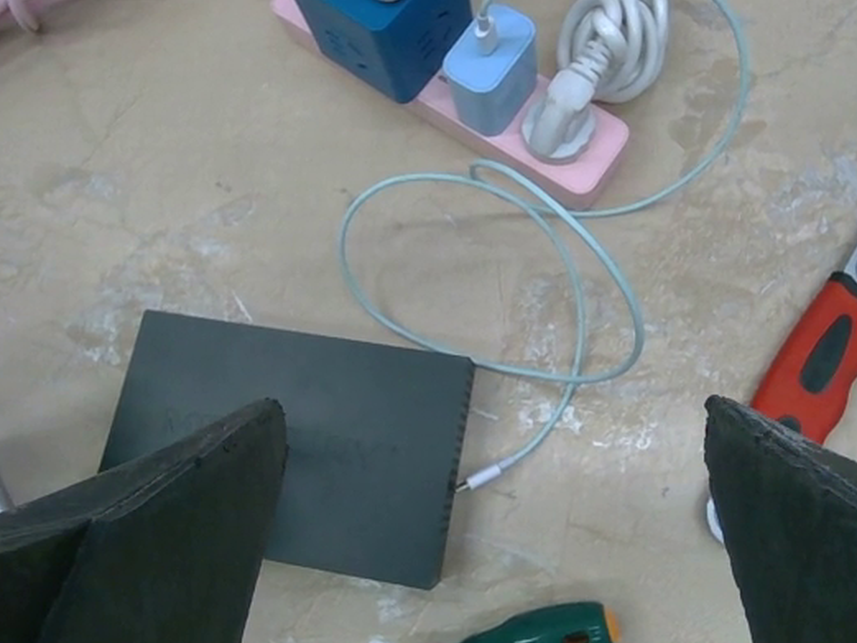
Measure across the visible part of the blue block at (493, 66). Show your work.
Physical size ≈ 5.2 cm
Edge pixels: (459, 114), (529, 19)
Size in pixels = √((529 - 459)² + (114 - 19)²) = 118 px
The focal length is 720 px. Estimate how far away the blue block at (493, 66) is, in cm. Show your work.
Distance from the camera = focal length · physical size / size in pixels = 720 · 5.2 / 118 = 31.7 cm
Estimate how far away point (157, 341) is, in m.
0.332
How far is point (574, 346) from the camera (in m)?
0.342
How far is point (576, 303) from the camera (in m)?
0.343
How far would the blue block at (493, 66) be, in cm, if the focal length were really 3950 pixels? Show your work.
Distance from the camera = focal length · physical size / size in pixels = 3950 · 5.2 / 118 = 174.1 cm
